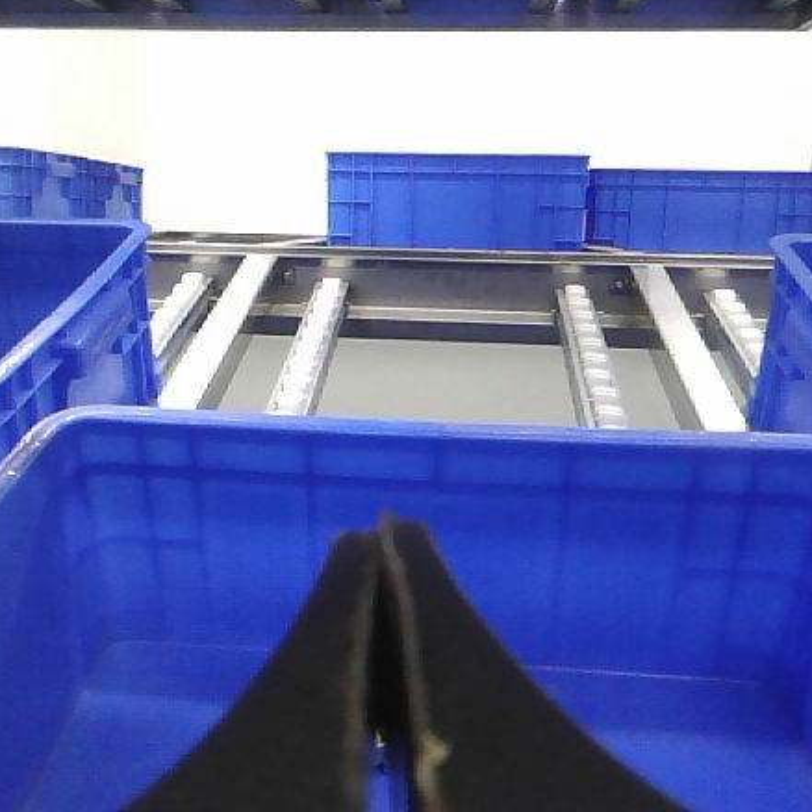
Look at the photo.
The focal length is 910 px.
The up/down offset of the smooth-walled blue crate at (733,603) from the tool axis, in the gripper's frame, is 23.2 centimeters down.
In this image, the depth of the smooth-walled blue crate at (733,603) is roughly 49.4 centimeters.
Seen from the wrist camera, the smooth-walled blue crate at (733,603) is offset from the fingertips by 19.7 centimeters to the right.
